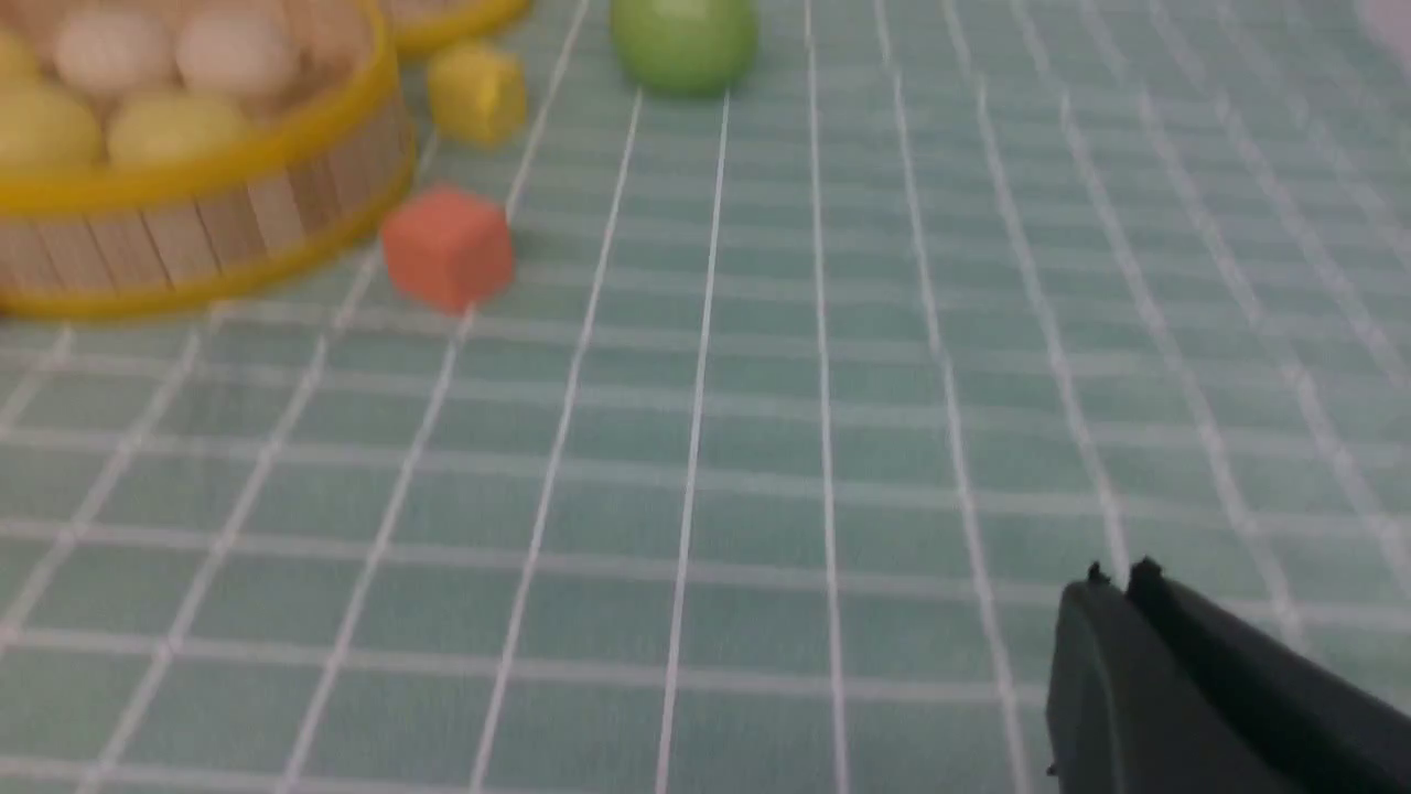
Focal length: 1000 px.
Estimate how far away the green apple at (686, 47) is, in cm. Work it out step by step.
True size ≈ 7.7 cm
Endpoints: (615, 47), (755, 47)
Size in the image = 755 − 615 = 140 px
Distance = focal length × true size ÷ size in the image = 1000 × 7.7 ÷ 140 = 55.0 cm
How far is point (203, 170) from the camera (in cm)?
37.9
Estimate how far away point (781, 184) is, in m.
0.502
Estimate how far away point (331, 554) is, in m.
0.333
